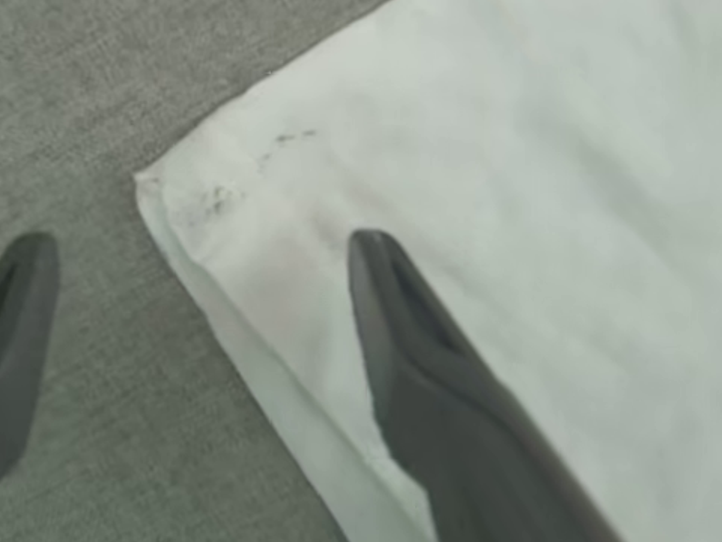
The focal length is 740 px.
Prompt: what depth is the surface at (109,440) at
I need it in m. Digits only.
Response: 0.127

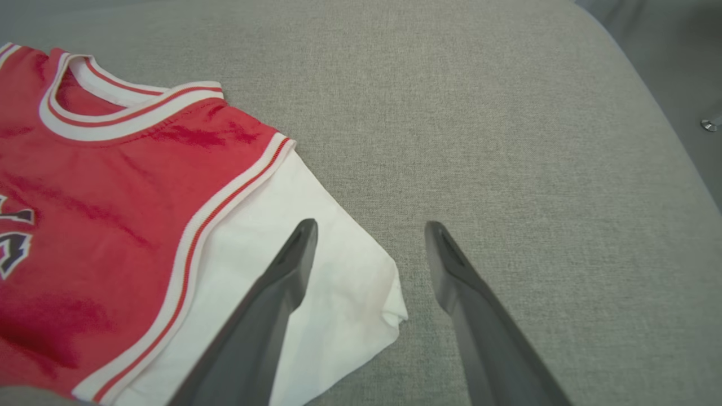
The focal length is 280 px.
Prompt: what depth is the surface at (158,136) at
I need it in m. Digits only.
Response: 0.185

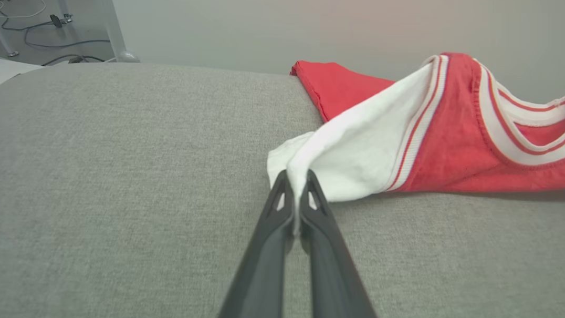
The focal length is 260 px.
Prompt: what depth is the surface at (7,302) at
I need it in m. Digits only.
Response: 0.127

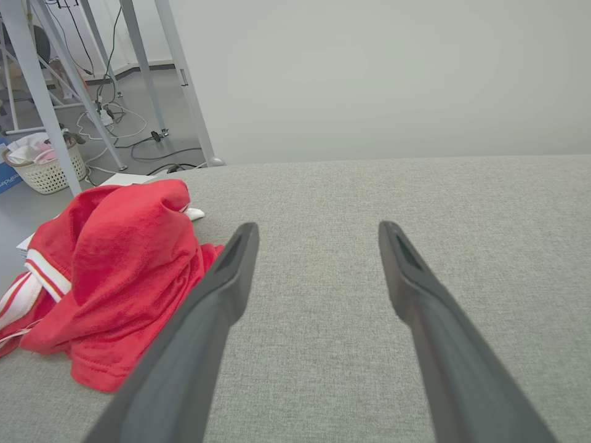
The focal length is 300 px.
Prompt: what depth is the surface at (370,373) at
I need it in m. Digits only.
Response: 0.212

